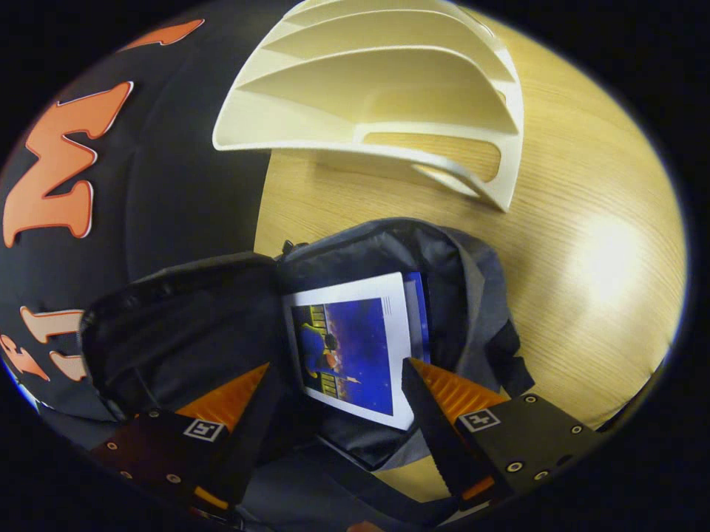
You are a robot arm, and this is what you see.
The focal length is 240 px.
Input: depth of pixel [522, 247]
Use millimetres.
Output: roughly 170 mm
Input: Estimate the distance from the camera to pixel [359, 173]. Use millimetres.
Output: roughly 289 mm
Input: From the viewpoint of this shot, is pixel [284, 123] under 400 mm away? Reply YES or NO.
Output: YES
Input: Compute the depth difference, pixel [444, 196] minus pixel [483, 159]. Use millimetres.
Output: roughly 38 mm
Input: How far is pixel [273, 108] from where the picture was taken? Use millimetres.
Output: roughly 186 mm
Input: How much is the distance from pixel [483, 159] to pixel [284, 123]? Use millimetres.
Output: roughly 207 mm
